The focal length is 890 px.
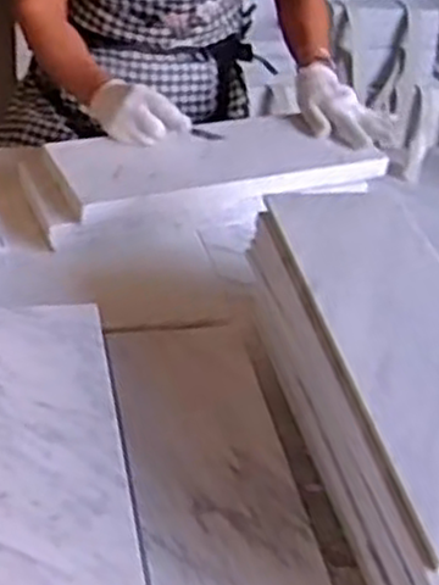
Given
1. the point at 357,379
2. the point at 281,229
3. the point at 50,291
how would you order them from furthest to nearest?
the point at 50,291
the point at 281,229
the point at 357,379

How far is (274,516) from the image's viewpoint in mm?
825

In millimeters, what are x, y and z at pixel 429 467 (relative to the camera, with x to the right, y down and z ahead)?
(157, 129, 687)

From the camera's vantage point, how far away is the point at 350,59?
222.4cm

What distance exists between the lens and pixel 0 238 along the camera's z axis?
108.0 cm

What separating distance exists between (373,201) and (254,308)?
19.6 cm

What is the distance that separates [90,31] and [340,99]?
1.324ft

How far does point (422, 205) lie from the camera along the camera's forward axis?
124.4 cm

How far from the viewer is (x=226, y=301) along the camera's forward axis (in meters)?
1.089

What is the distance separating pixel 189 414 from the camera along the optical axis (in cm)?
90.0

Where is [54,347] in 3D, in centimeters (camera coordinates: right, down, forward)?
(-16.5, 5.4, 88.8)

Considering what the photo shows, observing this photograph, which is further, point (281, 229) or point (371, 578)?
point (281, 229)

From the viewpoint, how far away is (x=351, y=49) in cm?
223.9

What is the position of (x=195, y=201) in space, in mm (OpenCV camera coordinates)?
(-30, -117, 1128)

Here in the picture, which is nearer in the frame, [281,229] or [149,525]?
[149,525]

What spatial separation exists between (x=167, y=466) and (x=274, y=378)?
177 millimetres

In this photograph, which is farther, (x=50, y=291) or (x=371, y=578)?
(x=50, y=291)

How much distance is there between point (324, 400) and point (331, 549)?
13.1cm

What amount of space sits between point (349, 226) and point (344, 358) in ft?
0.659

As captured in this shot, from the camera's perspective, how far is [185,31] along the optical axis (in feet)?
4.387

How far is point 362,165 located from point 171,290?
342mm

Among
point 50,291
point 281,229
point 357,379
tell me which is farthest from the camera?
point 50,291

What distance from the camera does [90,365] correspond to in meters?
0.877
